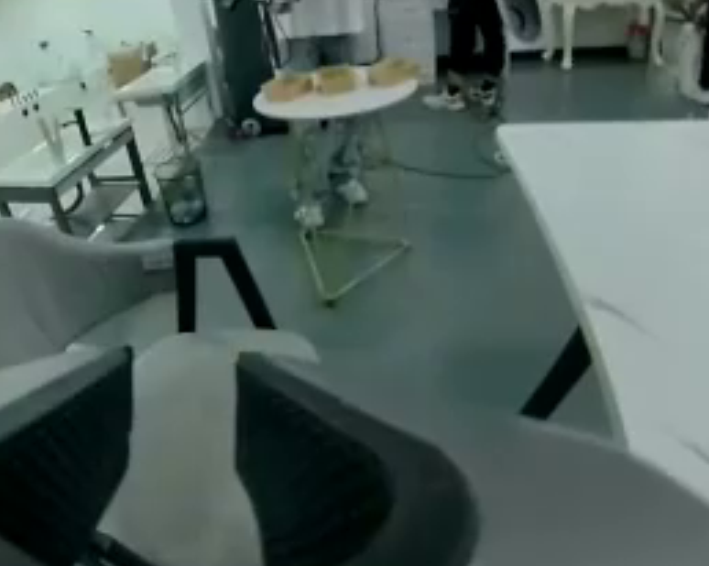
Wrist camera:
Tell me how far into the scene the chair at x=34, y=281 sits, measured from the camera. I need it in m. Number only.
0.53

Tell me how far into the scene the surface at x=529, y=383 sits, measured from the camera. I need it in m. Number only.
1.20

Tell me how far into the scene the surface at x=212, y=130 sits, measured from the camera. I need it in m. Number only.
2.69

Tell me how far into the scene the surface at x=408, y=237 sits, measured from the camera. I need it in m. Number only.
1.68

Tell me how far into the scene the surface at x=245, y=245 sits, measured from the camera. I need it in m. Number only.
1.66

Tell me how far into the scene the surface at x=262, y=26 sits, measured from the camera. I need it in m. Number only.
2.09

